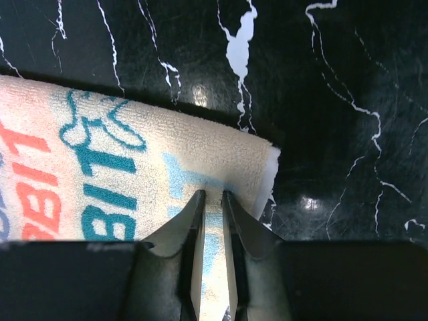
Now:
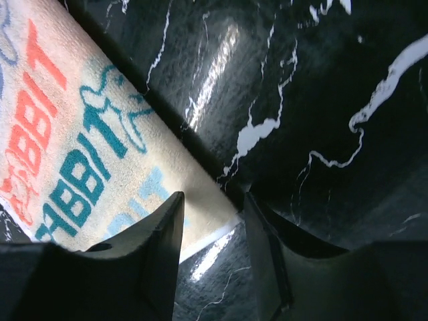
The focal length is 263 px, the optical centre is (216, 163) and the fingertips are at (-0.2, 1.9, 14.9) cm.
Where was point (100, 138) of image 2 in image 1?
[105, 170]
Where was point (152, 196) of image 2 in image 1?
[185, 189]
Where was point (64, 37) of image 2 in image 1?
[21, 93]
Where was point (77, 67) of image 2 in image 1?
[45, 111]
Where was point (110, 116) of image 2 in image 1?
[96, 139]
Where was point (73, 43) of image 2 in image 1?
[31, 93]
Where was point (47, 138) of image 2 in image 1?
[57, 215]
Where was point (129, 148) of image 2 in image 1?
[133, 157]
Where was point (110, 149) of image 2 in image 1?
[120, 173]
